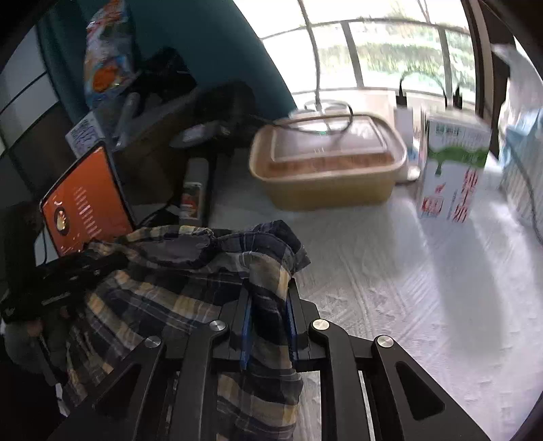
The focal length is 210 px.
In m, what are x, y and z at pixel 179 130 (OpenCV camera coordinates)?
(-0.135, -0.150, 0.263)

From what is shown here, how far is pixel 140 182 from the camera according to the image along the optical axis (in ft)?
0.86

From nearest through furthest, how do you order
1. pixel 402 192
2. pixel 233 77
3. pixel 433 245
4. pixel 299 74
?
1. pixel 433 245
2. pixel 402 192
3. pixel 233 77
4. pixel 299 74

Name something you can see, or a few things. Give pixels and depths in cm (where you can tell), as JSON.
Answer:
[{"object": "plaid pants", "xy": [189, 271]}, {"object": "white tabletop", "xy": [424, 288], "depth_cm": 12.6}]

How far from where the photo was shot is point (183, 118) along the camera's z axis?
0.860 feet

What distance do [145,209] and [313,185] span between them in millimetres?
254

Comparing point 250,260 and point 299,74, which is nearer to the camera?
point 250,260

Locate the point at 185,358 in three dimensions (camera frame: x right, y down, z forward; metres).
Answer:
(-0.029, 0.044, 0.058)

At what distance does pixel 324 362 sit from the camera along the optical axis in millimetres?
65

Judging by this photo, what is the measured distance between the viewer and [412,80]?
100.8 centimetres

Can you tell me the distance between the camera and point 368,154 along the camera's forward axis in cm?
16.4

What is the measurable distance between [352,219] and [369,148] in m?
0.07

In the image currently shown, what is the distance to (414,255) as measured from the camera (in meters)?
0.15

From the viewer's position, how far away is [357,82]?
1.27 metres

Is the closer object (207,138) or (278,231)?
(278,231)

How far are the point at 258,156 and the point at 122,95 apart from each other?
1.042 ft

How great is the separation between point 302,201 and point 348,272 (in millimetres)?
82

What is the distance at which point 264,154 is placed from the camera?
20.3 cm
